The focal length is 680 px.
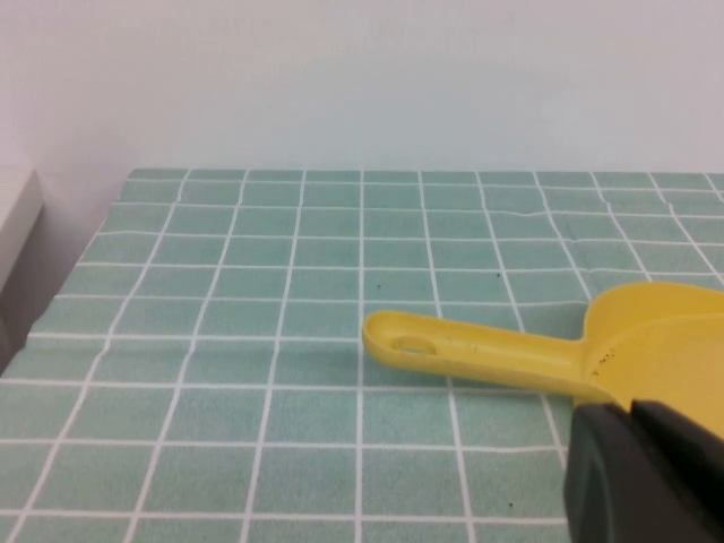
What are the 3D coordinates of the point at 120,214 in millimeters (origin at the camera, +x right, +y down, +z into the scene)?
(-195, -55, 561)

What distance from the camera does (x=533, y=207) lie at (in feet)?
1.905

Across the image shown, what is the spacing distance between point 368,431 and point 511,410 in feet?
0.269

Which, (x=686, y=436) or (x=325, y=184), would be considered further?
(x=325, y=184)

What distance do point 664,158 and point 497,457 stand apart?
1.324ft

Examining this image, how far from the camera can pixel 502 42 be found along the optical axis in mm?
566

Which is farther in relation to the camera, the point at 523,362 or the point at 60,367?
the point at 60,367

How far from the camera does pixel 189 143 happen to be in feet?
2.008

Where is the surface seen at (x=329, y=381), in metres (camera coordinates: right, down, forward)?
(-0.017, 0.059, 0.399)

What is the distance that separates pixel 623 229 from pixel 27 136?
0.513m

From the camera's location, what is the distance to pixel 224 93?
586mm

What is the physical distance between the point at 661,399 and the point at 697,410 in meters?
0.019

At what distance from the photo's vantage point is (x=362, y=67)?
575 millimetres

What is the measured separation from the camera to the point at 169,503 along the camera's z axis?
327 millimetres

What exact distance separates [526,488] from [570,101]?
1.248 ft

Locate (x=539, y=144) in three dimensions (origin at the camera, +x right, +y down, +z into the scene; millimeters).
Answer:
(163, -124, 621)

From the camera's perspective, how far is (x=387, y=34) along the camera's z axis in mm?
560

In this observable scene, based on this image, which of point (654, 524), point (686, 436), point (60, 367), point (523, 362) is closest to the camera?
point (654, 524)

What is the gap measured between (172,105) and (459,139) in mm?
253

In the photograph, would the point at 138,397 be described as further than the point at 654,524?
Yes

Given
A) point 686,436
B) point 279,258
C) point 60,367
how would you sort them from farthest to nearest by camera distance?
point 279,258
point 60,367
point 686,436

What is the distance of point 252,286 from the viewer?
478mm

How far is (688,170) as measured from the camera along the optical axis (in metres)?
0.638
